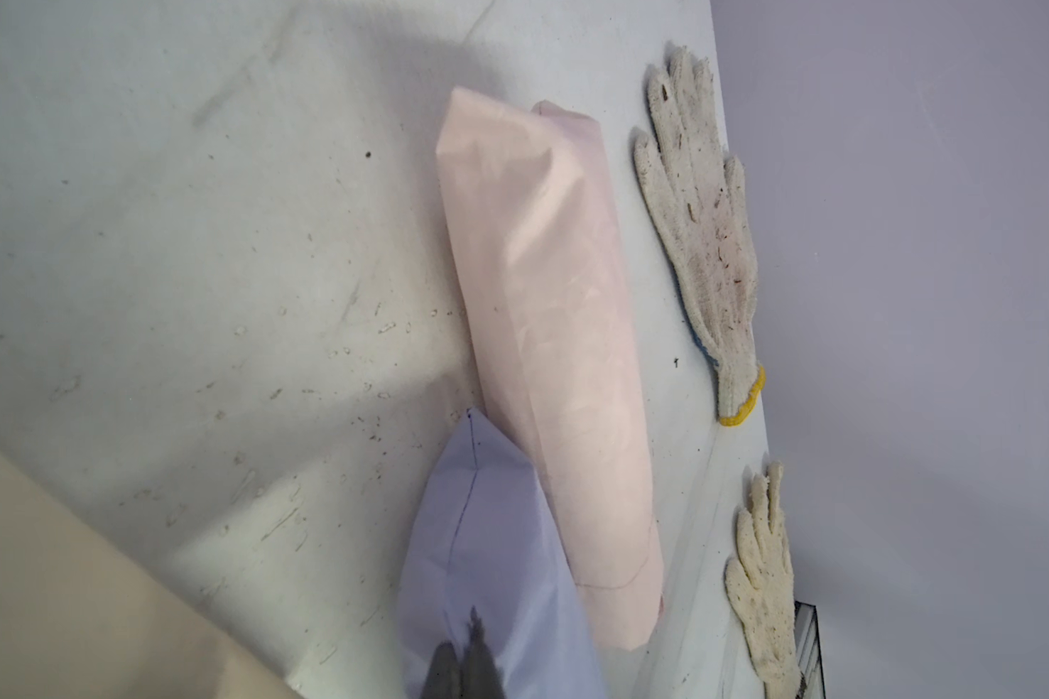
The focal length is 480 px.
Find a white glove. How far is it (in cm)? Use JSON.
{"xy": [689, 177], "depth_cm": 28.9}
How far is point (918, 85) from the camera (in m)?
0.33
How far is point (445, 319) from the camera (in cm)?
16.0
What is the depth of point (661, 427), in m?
0.28
